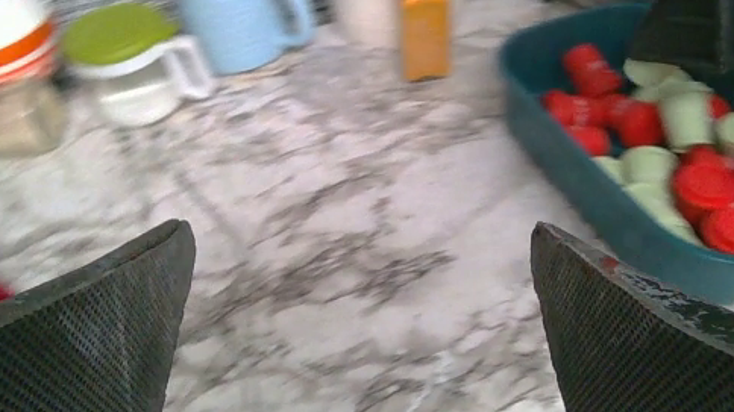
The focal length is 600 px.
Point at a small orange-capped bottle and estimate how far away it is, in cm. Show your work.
Location: (422, 17)
Endpoints: (396, 16), (451, 13)
Size in pixels = √((451 − 396)² + (16 − 13)²) = 55 px
Physical size ≈ 4.4 cm
Distance = focal length × physical size ÷ size in pixels = 600 × 4.4 ÷ 55 = 48.0 cm
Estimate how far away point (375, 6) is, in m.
0.53
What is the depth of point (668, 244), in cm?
31.1
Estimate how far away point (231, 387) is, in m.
0.34
